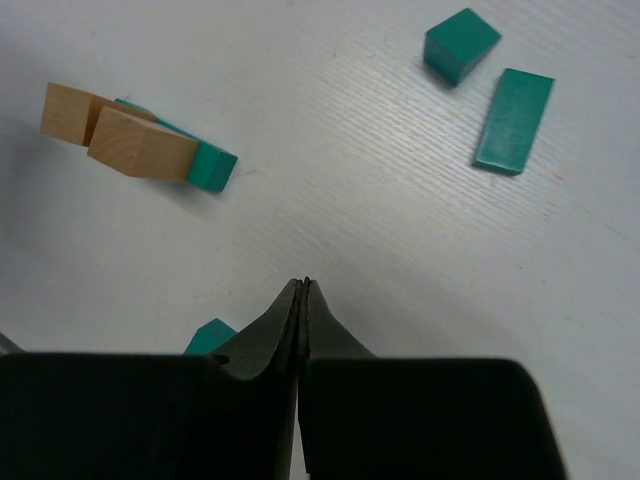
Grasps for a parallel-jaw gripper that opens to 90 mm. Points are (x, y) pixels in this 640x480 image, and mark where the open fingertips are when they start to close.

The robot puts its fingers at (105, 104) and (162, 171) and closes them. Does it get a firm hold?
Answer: No

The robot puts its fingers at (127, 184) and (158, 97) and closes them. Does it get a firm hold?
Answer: Yes

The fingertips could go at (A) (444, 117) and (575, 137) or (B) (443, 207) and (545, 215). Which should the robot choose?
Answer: A

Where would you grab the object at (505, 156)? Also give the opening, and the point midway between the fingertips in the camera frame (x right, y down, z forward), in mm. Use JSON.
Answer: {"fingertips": [[471, 116], [547, 131]], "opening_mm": 40, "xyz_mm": [102, -66, 209]}

